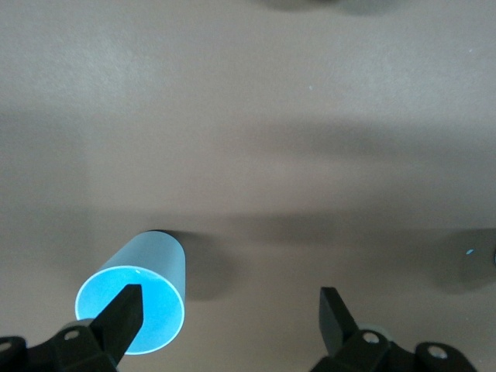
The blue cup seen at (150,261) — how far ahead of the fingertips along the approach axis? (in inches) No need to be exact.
About 2in.
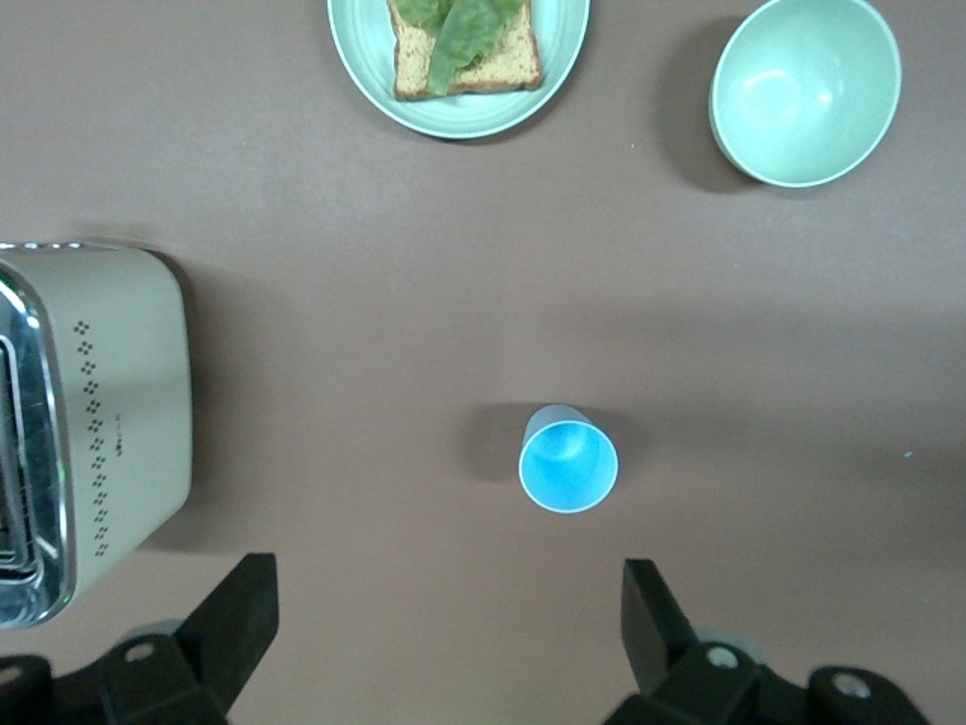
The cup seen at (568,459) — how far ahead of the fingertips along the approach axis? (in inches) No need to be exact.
About 15in.
